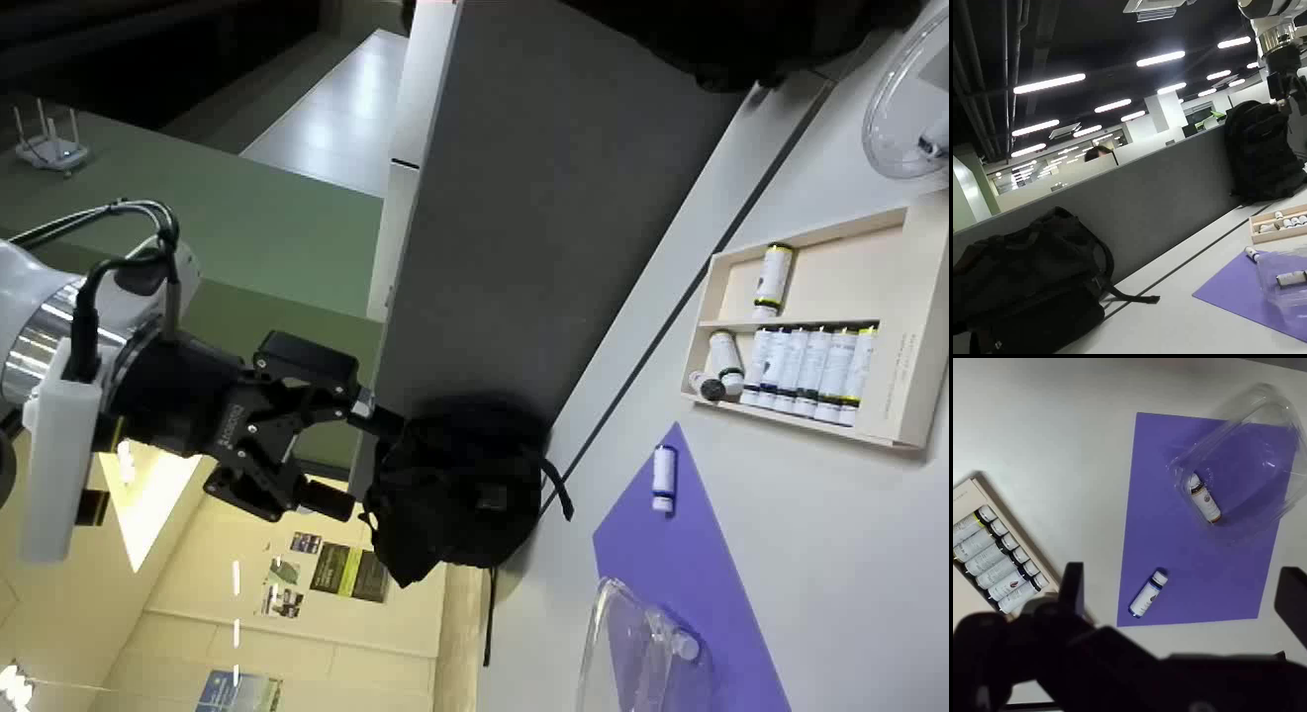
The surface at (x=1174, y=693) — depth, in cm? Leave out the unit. 7.3
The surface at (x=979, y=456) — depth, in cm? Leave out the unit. 44.8
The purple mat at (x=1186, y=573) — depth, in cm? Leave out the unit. 58.9
